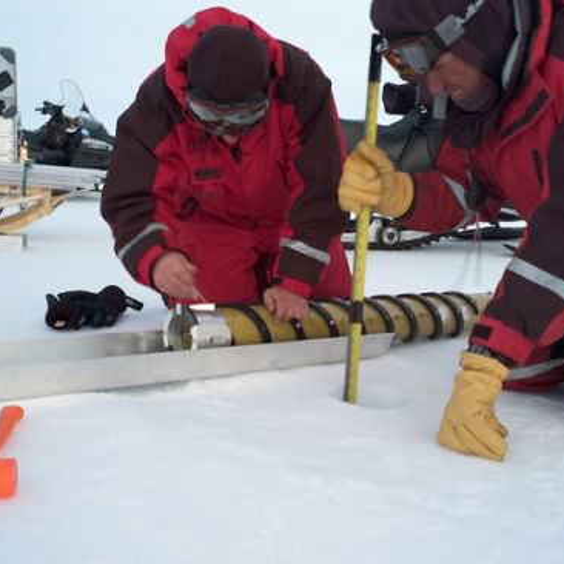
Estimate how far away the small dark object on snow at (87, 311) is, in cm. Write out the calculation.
Opposite edges: (44, 316), (143, 303)
Actual size ~ 35.8 cm
Apparent size = sqrt((143 - 44)**2 + (316 - 303)**2) = 100 px
Focal length ~ 640 px
Distance from the camera = focal length * actual size / apparent size = 640 * 35.8 / 100 = 229.1 cm
